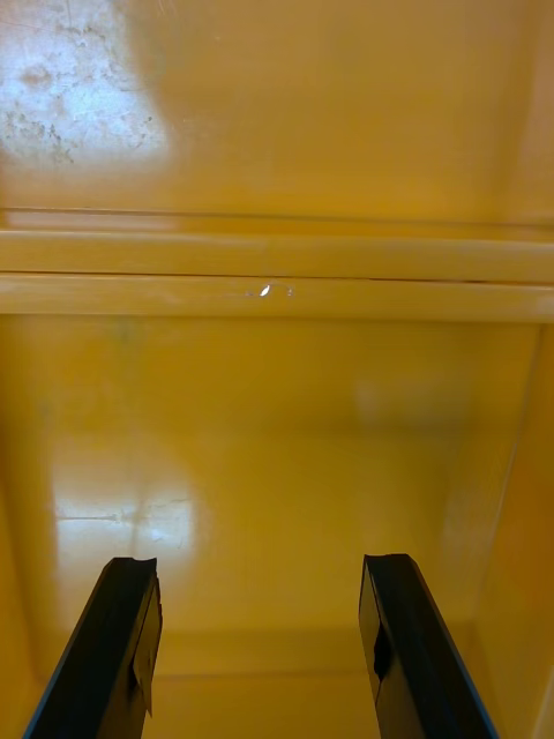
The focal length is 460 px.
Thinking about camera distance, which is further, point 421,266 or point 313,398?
point 313,398

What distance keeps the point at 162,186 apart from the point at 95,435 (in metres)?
0.138

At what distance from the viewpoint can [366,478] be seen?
270 millimetres

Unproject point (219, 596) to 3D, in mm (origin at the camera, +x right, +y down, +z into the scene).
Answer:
(-30, 155, 293)

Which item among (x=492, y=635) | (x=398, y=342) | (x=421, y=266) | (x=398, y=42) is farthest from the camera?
(x=492, y=635)

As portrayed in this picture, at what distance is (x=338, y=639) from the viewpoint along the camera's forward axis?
1.018ft

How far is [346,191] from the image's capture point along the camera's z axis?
0.218 metres

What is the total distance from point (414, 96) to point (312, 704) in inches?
14.87

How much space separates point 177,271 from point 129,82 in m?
0.101

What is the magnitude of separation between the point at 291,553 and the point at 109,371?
159mm

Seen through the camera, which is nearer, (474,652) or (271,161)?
(271,161)

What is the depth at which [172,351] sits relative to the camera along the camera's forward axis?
0.784 feet

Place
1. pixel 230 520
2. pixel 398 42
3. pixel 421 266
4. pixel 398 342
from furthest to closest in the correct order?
pixel 230 520 > pixel 398 342 > pixel 398 42 > pixel 421 266

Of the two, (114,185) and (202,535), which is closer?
(114,185)

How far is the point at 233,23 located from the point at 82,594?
328 mm

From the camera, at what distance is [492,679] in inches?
11.62

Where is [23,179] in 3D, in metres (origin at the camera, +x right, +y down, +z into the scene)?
(-0.113, -0.084, 0.210)

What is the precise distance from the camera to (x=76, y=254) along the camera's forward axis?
160 millimetres

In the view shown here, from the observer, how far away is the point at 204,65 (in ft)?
0.650

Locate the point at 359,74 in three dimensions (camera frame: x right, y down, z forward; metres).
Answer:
(0.042, -0.128, 0.202)

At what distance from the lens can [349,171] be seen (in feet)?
0.707

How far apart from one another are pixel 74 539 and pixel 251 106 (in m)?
0.260

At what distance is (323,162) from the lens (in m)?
0.214
